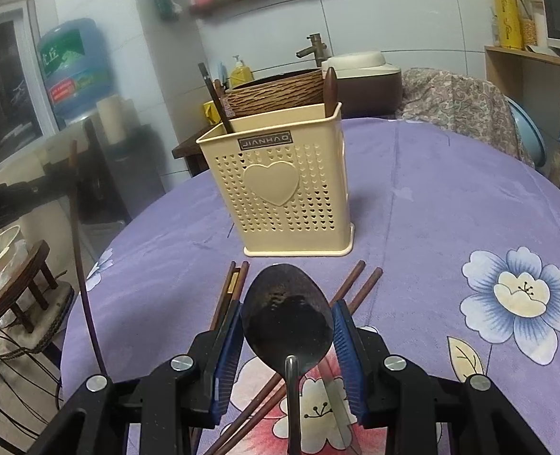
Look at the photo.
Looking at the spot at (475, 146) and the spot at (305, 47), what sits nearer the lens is the spot at (475, 146).
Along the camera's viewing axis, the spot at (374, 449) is 15 cm out.
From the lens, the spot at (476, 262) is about 25 cm away.
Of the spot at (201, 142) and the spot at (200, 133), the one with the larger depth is the spot at (200, 133).
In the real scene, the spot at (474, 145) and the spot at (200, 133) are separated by 99 cm, point to point.
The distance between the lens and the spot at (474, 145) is 45 cm.
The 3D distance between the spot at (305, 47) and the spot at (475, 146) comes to 93 cm.
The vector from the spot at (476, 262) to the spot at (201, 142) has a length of 31 cm.
